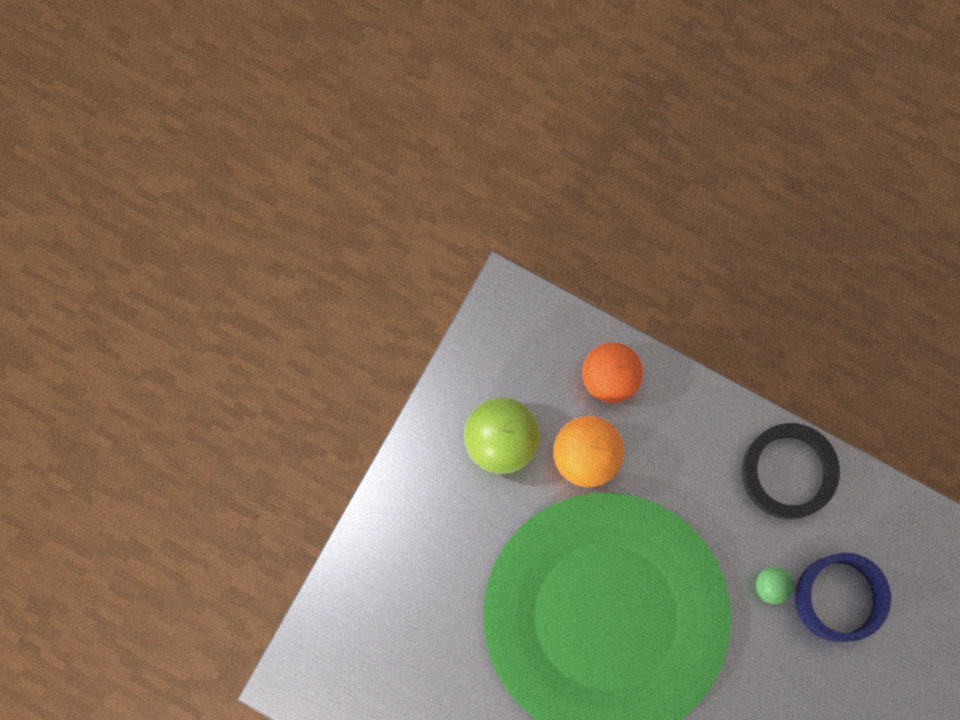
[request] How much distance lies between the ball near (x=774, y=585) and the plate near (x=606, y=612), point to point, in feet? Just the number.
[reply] 0.6
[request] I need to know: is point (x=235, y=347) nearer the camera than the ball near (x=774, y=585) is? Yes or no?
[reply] no
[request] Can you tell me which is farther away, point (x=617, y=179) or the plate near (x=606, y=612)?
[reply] point (x=617, y=179)
